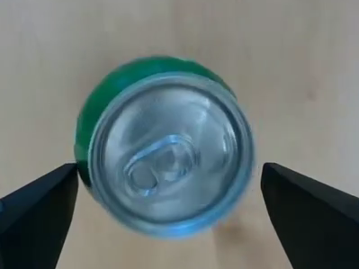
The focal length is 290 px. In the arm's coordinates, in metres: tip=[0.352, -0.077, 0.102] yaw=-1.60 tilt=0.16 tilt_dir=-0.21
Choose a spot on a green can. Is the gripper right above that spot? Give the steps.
Green can: at (164, 143)
Spot straight below the gripper: (166, 175)
Offset right in the image: about -0.001 m
Offset up in the image: about 0.015 m
Image right, in the arm's axes = (cos(yaw), sin(yaw)) = (cos(-1.60), sin(-1.60)) = (-0.029, -1.000)
Image up, in the arm's axes = (-sin(yaw), cos(yaw)) = (1.000, -0.029)
Move = offset right * image right + offset up * image up = -0.001 * (-0.029, -1.000) + 0.015 * (1.000, -0.029) = (0.015, 0.001) m
New position = tip + move = (0.352, -0.077) + (0.015, 0.001) = (0.367, -0.076) m
Distance to move = sqrt(0.015^2 + 0.001^2) = 0.015 m
Lined up (within 0.02 m)? 0.015 < 0.02, so yes
